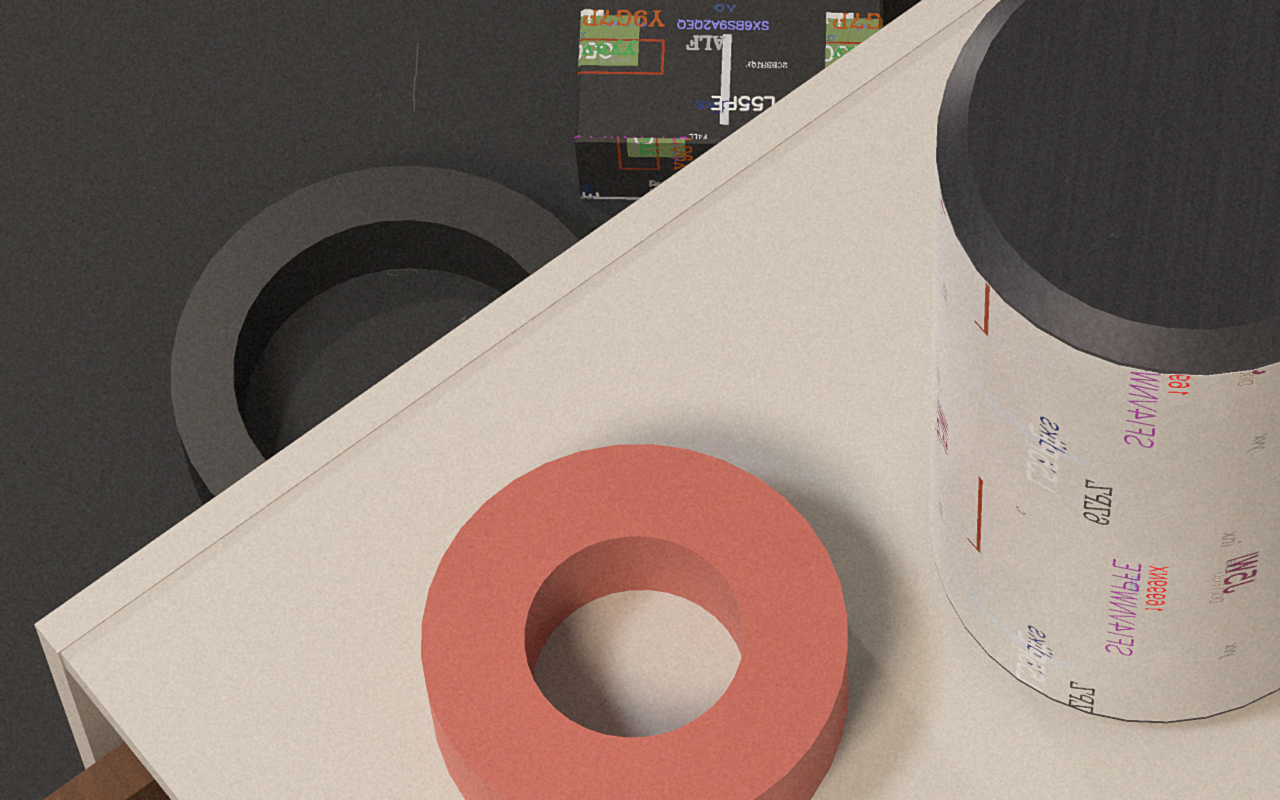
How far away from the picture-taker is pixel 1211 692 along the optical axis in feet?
2.520

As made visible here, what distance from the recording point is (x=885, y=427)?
80.5 cm

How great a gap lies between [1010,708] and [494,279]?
48.1 cm

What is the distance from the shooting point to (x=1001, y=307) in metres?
0.683

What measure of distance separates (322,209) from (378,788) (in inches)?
18.50

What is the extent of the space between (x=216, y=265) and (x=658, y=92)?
11.1 centimetres

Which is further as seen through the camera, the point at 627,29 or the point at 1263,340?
the point at 627,29

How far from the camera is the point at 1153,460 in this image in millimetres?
698

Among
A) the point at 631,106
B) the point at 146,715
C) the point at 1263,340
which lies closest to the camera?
the point at 1263,340

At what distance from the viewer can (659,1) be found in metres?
1.254

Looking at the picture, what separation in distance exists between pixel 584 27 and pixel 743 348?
0.449 metres

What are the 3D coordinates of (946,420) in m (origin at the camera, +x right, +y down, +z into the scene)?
(0.043, 0.003, 0.738)

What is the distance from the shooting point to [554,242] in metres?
1.232

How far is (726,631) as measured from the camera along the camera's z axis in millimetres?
790

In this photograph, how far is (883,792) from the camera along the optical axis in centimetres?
77.8

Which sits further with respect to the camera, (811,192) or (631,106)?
(631,106)

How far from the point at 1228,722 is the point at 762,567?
2.87 inches

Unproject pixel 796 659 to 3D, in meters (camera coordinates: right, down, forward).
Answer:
(0.023, 0.038, 0.767)

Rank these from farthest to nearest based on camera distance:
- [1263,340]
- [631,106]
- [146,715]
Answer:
[631,106] → [146,715] → [1263,340]

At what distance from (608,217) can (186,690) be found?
484mm

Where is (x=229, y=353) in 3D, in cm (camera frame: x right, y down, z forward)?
(-9.5, -1.1, 122.3)

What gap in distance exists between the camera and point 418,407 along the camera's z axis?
0.809 m
